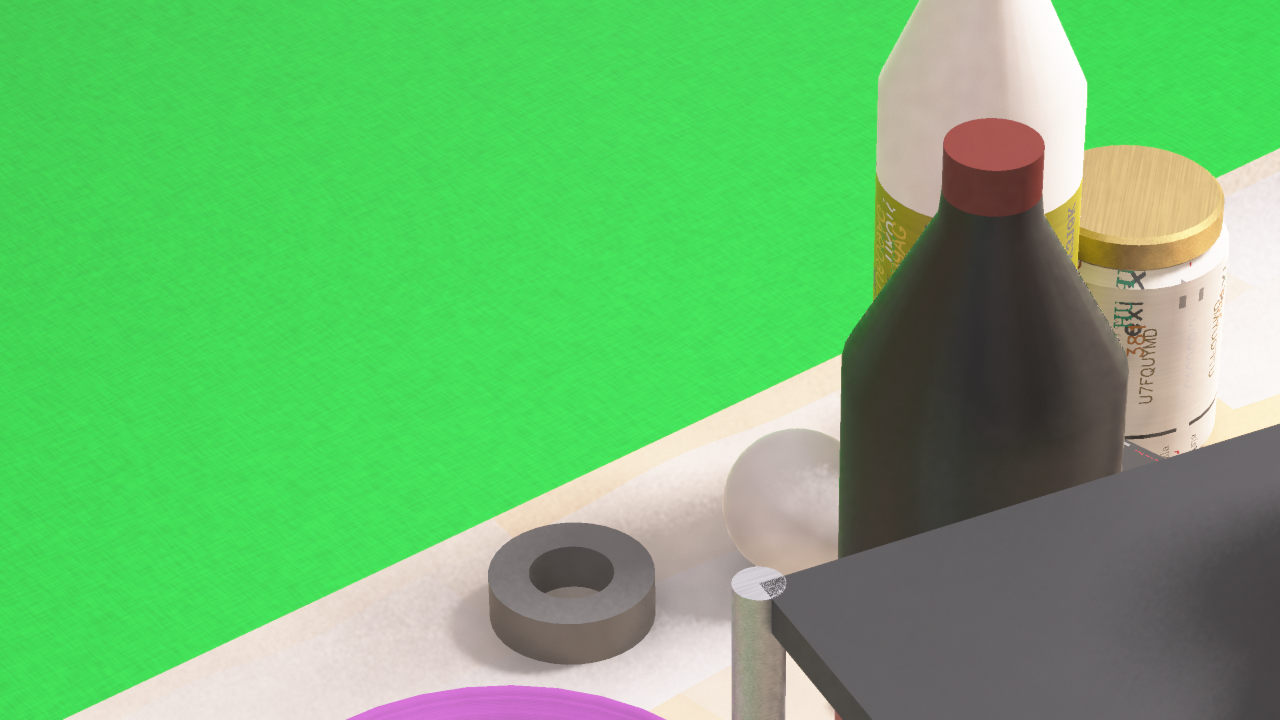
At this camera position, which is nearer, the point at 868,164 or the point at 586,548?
the point at 586,548

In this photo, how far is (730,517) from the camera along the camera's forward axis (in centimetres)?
150.4

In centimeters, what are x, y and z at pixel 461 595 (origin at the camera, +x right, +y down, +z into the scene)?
(-6.8, 8.9, 151.8)

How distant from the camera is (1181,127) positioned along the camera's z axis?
341.3 cm

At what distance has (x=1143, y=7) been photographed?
3585 mm

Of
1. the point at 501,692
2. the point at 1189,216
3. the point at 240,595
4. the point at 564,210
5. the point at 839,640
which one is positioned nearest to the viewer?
the point at 839,640

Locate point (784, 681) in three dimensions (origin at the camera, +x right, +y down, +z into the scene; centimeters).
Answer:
(4.1, 9.2, 115.2)

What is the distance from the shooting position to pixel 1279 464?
3.868 feet

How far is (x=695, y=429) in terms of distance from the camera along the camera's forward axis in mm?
1606

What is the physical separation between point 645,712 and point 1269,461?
1.043ft

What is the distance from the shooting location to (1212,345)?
155.7 centimetres

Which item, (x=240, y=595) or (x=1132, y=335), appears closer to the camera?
(x=1132, y=335)

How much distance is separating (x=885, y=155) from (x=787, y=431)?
11.7 cm

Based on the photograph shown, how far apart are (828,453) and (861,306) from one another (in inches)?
66.96

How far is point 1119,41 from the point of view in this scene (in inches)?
139.19

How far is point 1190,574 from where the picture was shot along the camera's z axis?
1136 millimetres

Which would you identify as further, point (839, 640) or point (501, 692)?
point (501, 692)

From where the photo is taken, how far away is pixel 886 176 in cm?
146.5

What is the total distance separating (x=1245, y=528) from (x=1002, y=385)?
3.43 inches

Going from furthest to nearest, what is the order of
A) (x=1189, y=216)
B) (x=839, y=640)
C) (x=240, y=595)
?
(x=240, y=595)
(x=1189, y=216)
(x=839, y=640)

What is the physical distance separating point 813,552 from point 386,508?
4.944ft

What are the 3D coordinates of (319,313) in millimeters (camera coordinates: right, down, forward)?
(-255, -37, 3196)

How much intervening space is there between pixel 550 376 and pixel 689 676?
1648 millimetres
